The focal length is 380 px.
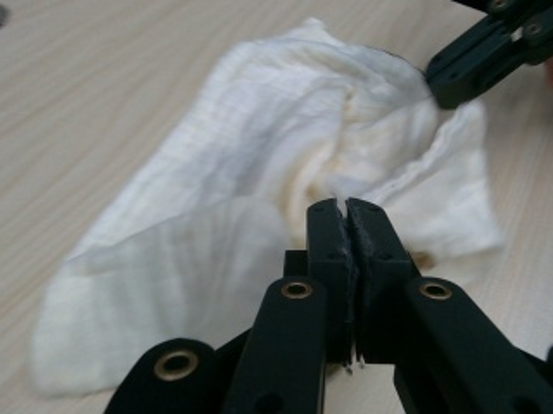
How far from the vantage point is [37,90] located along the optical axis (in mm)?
245

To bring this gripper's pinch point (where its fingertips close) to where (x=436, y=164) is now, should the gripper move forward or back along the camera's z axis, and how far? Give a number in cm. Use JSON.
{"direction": "forward", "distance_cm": 2.6}

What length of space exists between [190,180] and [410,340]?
0.161 m

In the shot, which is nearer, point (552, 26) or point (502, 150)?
point (552, 26)

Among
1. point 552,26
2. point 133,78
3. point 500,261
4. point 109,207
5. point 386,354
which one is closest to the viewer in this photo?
point 386,354

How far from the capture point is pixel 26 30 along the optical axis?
0.916 ft

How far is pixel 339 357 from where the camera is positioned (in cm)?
8.0

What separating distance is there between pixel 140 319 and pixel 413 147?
14.4 cm

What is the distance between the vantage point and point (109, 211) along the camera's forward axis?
0.645 ft

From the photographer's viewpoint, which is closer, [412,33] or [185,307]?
[185,307]

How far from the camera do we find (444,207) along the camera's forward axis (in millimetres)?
141

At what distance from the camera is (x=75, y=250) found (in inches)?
7.30

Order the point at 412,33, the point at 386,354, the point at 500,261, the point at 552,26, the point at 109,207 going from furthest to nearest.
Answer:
the point at 412,33 > the point at 109,207 > the point at 500,261 > the point at 552,26 > the point at 386,354

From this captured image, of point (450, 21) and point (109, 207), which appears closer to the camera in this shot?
point (109, 207)

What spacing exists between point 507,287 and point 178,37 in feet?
0.866

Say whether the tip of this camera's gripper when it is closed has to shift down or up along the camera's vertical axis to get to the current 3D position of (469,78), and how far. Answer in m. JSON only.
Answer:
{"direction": "up", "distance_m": 0.067}

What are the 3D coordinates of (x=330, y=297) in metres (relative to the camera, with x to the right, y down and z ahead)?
(0.012, 0.019, 0.079)

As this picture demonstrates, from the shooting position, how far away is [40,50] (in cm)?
26.7

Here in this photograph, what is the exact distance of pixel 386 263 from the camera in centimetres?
7.5

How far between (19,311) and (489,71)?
233 mm

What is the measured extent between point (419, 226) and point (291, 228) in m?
0.051

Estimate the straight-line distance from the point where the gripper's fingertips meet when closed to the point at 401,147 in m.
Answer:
0.078

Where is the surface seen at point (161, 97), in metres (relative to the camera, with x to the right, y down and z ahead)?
(-0.071, -0.069, 0.242)

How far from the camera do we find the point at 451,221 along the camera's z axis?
0.143 metres

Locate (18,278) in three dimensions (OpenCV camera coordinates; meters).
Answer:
(-0.116, 0.032, 0.179)

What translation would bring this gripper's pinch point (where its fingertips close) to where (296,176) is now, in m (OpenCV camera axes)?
(-0.011, -0.020, 0.047)

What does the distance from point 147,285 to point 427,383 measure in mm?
141
